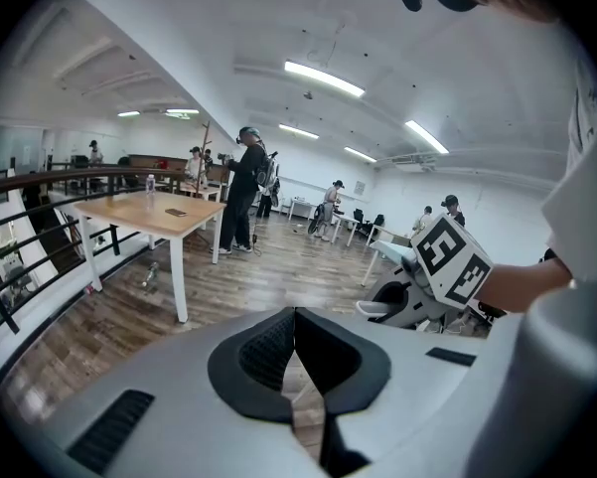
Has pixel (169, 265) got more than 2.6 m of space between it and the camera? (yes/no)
No.
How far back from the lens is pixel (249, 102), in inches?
Roughly 131.7 in.
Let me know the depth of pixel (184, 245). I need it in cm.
Roughly 182.4 cm.
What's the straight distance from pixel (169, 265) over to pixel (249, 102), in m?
Roughly 4.766 m.
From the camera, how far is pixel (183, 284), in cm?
Roughly 81.4 cm.
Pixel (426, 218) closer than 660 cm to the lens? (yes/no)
Yes.
